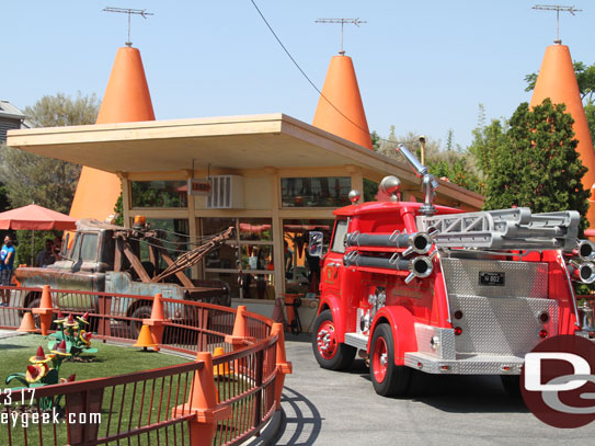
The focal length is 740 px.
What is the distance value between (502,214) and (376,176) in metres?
9.38

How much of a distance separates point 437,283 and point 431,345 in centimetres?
74

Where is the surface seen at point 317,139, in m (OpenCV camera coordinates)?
(0.38, -1.59, 14.04)

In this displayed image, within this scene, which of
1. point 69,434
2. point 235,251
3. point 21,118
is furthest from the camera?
point 21,118

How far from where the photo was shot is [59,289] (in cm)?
1454

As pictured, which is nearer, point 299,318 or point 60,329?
point 60,329

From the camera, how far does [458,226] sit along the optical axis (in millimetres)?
8962

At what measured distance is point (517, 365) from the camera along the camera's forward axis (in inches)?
340

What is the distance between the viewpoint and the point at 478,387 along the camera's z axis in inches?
423

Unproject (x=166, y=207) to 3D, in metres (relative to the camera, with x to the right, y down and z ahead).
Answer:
(-3.42, -0.40, 19.14)

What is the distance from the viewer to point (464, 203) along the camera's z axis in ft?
72.2

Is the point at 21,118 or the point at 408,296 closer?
the point at 408,296

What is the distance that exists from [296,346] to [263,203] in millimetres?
4360

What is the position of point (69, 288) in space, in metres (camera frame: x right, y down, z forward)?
(-4.63, 1.34, 14.95)

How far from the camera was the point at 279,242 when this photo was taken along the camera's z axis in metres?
17.3

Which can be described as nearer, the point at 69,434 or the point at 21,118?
the point at 69,434

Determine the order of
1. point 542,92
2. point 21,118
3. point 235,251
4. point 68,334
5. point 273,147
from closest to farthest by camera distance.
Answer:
point 68,334 < point 273,147 < point 235,251 < point 542,92 < point 21,118

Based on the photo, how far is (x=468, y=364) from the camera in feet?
27.9

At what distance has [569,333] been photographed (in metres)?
8.97

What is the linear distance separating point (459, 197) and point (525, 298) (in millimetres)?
12480

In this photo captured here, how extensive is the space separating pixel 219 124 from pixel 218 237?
2506 millimetres

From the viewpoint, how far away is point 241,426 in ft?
22.0

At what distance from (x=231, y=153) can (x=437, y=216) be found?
710 centimetres
